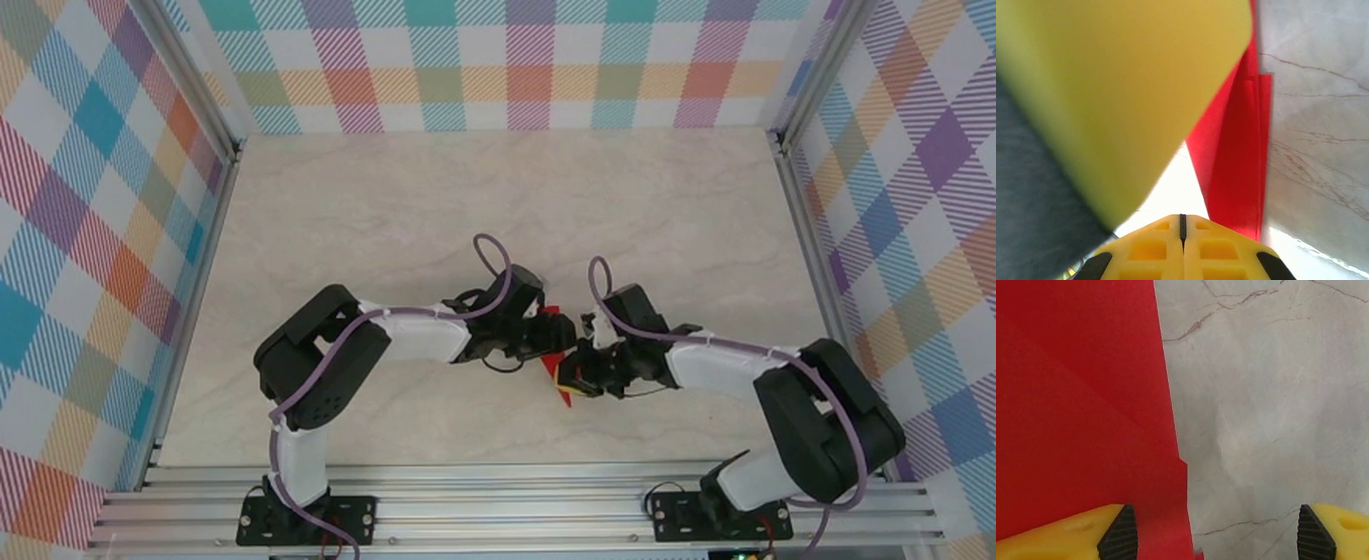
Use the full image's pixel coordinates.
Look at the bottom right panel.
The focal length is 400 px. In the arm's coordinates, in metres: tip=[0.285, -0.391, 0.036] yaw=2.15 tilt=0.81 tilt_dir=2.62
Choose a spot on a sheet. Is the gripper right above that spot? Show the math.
Sheet: pixel (1026, 383)
Spot straight below the gripper: (1176, 504)
Offset right in the image: about -0.035 m
Offset up in the image: about 0.036 m
Image right, in the arm's axes = (cos(yaw), sin(yaw)) = (cos(2.15), sin(2.15)) = (-0.547, 0.837)
Image up, in the arm's axes = (-sin(yaw), cos(yaw)) = (-0.837, -0.547)
Move = offset right * image right + offset up * image up = -0.035 * (-0.547, 0.837) + 0.036 * (-0.837, -0.547) = (-0.011, -0.049) m
Goal = tip + move = (0.285, -0.391) + (-0.011, -0.049) = (0.274, -0.440) m
Distance to move = sqrt((-0.011)^2 + (-0.049)^2) = 0.050 m
Lined up (within 0.02 m)? 0.050 >= 0.02, so no
